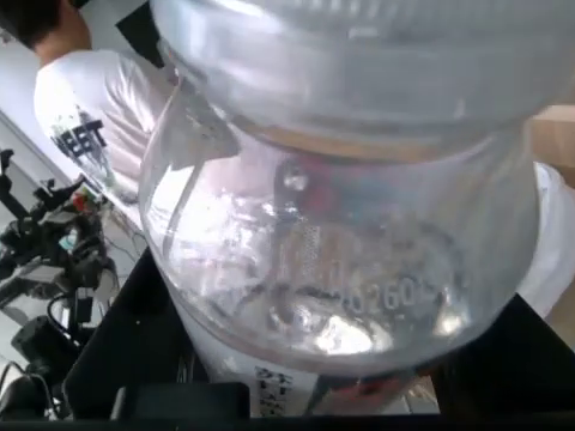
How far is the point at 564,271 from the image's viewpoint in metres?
0.55

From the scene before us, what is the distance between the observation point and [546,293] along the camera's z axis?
0.55 meters

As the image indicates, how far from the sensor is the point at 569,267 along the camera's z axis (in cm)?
55.2

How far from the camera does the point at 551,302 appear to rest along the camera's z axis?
550mm
